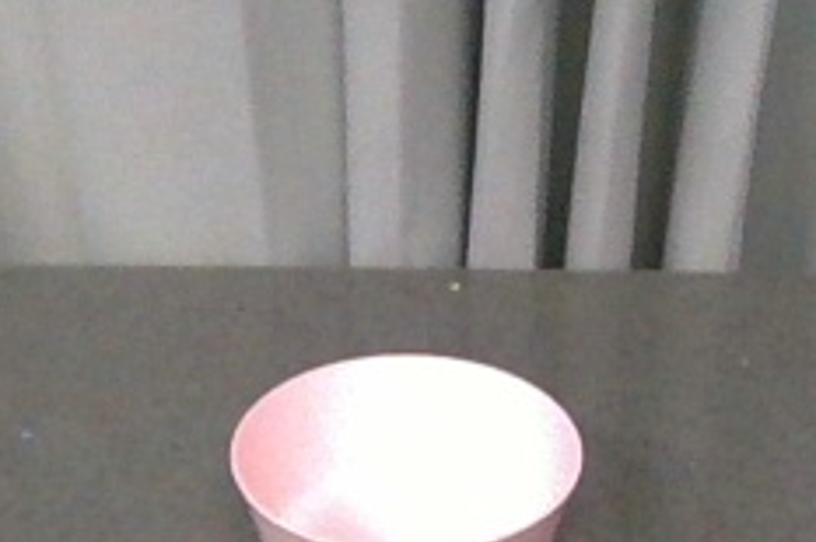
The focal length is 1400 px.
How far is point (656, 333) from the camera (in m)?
0.65
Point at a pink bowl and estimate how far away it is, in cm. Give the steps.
Location: (400, 477)
Edge pixels: (243, 493), (572, 493)
Apparent size = 572 - 243 = 329 px
Real size ≈ 11.3 cm
Distance from the camera = focal length × real size / apparent size = 1400 × 11.3 / 329 = 48.1 cm
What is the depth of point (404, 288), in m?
0.68
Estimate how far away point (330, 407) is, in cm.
52.2
